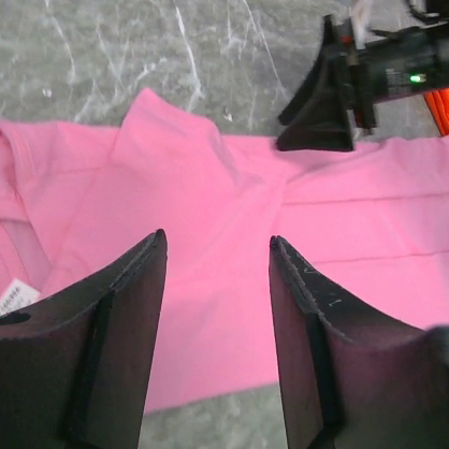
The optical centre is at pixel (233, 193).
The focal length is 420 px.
vector from the fingertips to the small white tag, camera axes (x forward, y left, z up), in cm?
Answer:
(15.3, 15.0, -5.6)
